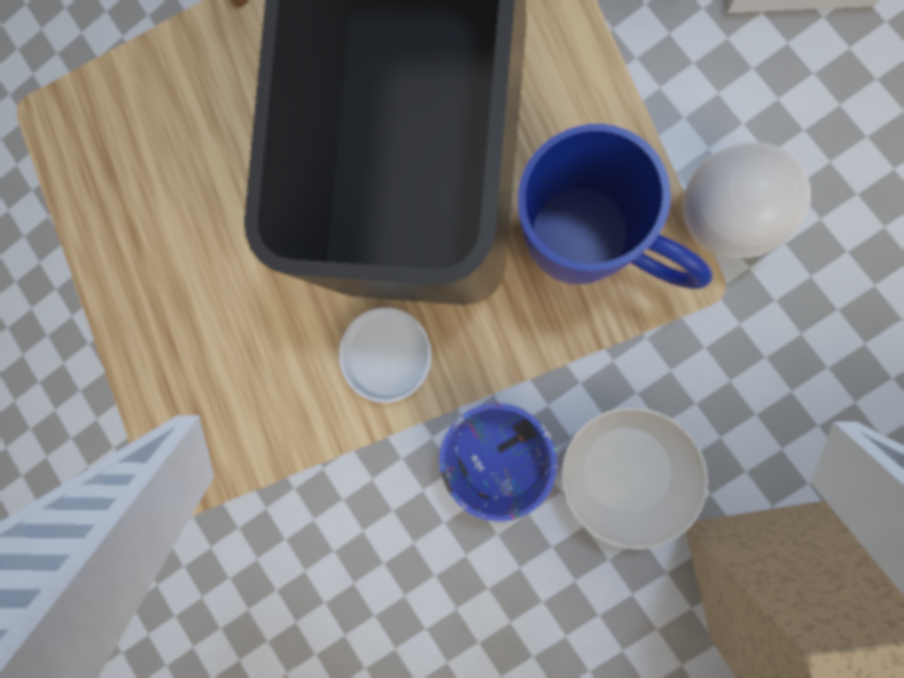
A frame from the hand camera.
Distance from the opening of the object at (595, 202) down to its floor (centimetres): 8.5
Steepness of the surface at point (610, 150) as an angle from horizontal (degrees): 89
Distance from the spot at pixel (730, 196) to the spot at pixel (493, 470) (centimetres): 22.1
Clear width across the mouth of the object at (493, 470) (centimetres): 6.6
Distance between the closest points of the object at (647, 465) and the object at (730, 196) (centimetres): 10.2
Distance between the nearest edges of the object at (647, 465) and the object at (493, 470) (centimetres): 0.4
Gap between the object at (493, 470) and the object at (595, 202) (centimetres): 8.4
